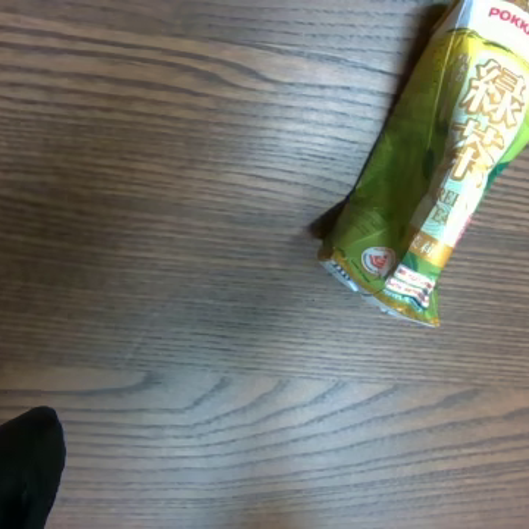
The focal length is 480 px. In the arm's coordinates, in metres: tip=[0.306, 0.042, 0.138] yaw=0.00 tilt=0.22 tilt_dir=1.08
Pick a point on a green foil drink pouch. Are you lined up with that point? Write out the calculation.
Green foil drink pouch: pixel (506, 52)
Going straight down, the gripper lands at: (272, 256)
Offset right in the picture ≈ 0.083 m
Offset up in the picture ≈ 0.088 m
Picture right, in the arm's axes = (cos(yaw), sin(yaw)) = (cos(0.00), sin(0.00)) = (1.000, 0.000)
Picture up, in the arm's axes = (-sin(yaw), cos(yaw)) = (0.000, 1.000)
Move = offset right × picture right + offset up × picture up = 0.083 × (1.000, 0.000) + 0.088 × (0.000, 1.000) = (0.083, 0.088) m
Target = tip + move = (0.306, 0.042) + (0.083, 0.088) = (0.389, 0.130) m
Distance to move = √(0.083² + 0.088²) = 0.121 m
Lined up (within 0.02 m)? 0.121 ≥ 0.02, so no
